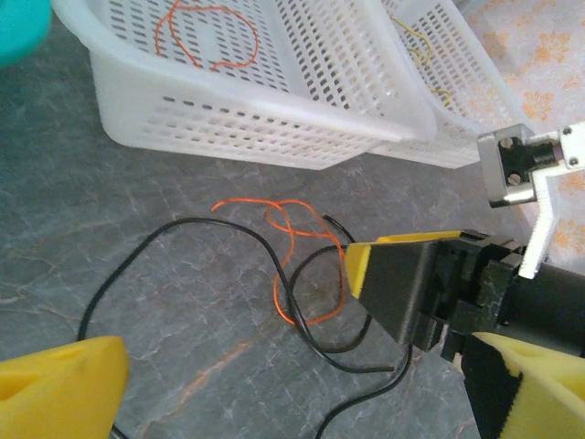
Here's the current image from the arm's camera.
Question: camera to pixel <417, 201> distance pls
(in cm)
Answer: 42.6 centimetres

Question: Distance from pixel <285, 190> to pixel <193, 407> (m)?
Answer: 0.180 metres

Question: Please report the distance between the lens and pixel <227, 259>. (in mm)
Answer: 249 millimetres

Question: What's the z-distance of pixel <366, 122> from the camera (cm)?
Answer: 22.2 centimetres

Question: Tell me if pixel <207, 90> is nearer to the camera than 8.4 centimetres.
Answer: no

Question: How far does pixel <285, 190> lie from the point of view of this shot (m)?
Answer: 0.312 metres

